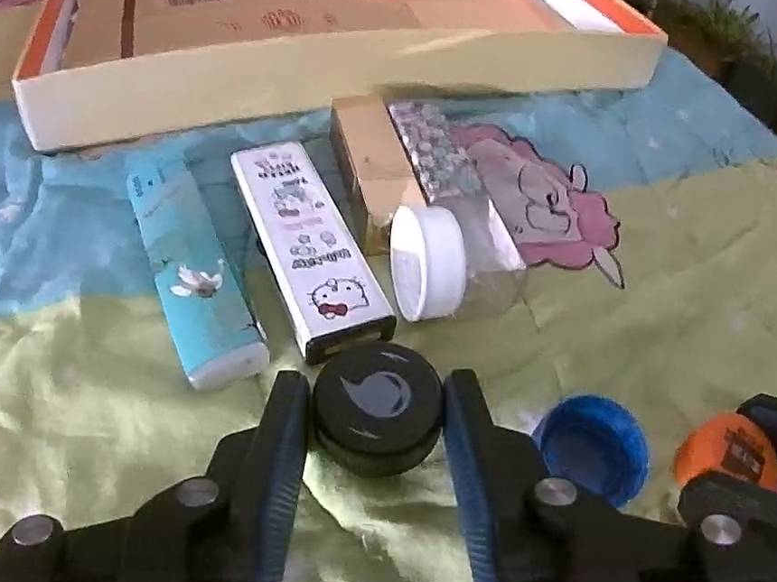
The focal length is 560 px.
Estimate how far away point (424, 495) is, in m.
0.12
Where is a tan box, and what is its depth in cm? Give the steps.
Position in the image: (372, 164)
Opposite edges: (343, 179), (409, 165)
Size in pixels = sqrt((409 - 343)**2 + (179 - 165)**2) = 67 px
Physical size ~ 2.1 cm
Depth = focal length * physical size / size in pixels = 560 * 2.1 / 67 = 17.6 cm
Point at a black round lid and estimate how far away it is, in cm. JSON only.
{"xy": [379, 408], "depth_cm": 11.6}
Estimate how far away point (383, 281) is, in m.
0.16
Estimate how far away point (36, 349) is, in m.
0.13
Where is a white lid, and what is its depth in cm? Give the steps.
Position in the image: (431, 263)
Opposite edges: (429, 206), (429, 319)
Size in pixels = 319 - 206 = 113 px
Physical size ~ 2.9 cm
Depth = focal length * physical size / size in pixels = 560 * 2.9 / 113 = 14.4 cm
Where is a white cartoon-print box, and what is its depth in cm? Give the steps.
Position in the image: (309, 250)
Opposite edges: (268, 260), (348, 230)
Size in pixels = sqrt((348 - 268)**2 + (260 - 230)**2) = 85 px
Physical size ~ 2.4 cm
Depth = focal length * physical size / size in pixels = 560 * 2.4 / 85 = 15.8 cm
